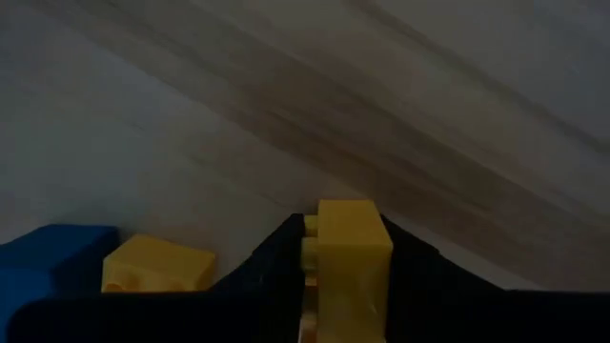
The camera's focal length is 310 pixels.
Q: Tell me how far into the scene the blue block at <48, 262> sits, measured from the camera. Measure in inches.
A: 3.6 in.
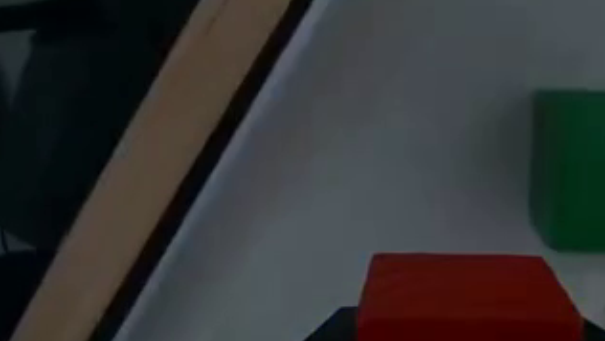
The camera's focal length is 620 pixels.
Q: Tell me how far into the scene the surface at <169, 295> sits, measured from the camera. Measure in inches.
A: 6.4 in.
